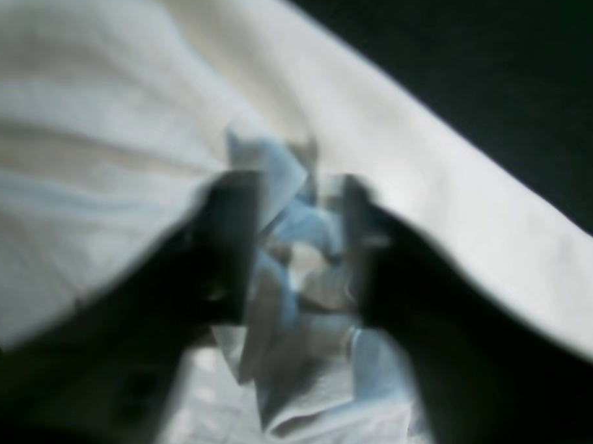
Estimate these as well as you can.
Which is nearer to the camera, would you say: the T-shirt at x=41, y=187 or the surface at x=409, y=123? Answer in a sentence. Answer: The nearer to the camera, of the T-shirt at x=41, y=187 and the surface at x=409, y=123, is the surface at x=409, y=123.
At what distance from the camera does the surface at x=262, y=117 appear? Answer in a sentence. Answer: The surface at x=262, y=117 lies at roughly 149 millimeters from the camera.
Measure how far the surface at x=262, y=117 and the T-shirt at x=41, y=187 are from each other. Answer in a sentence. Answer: Taking depth into account, the surface at x=262, y=117 and the T-shirt at x=41, y=187 are 110 millimeters apart.
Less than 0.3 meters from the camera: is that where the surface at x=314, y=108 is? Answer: yes
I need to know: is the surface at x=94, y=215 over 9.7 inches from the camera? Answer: no
